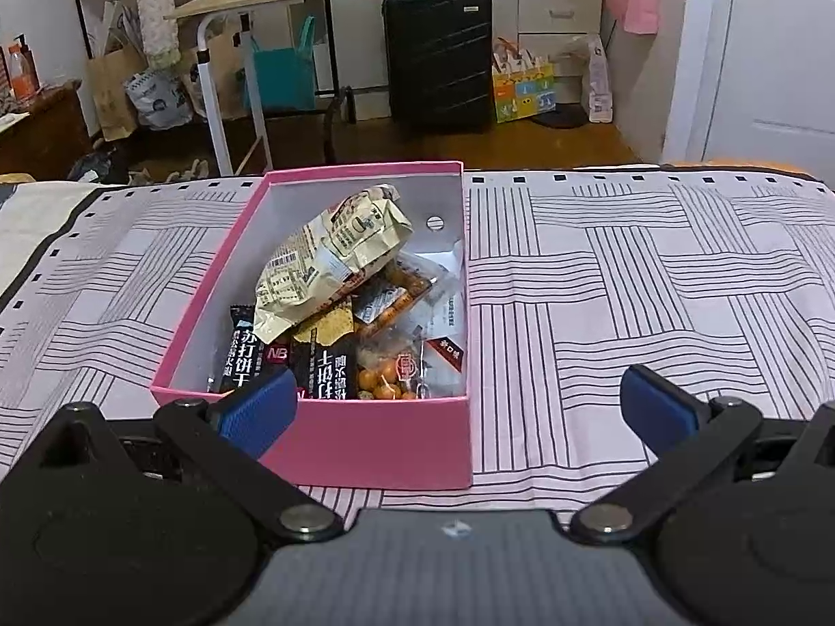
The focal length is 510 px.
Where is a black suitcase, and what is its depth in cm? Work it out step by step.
Pixel: (441, 55)
Edges: (386, 58), (492, 55)
Apparent size = sqrt((492 - 386)^2 + (58 - 55)^2) = 106 px
Real size ≈ 35.8 cm
Distance from the camera = focal length * real size / apparent size = 510 * 35.8 / 106 = 172.2 cm
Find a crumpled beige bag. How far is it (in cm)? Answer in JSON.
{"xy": [338, 253], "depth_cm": 36.0}
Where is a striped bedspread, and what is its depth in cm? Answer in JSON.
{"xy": [687, 294], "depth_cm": 48.2}
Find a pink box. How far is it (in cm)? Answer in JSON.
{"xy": [372, 445], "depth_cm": 29.3}
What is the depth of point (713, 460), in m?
0.07
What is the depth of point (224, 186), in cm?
69.3
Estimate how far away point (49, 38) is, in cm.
126.0
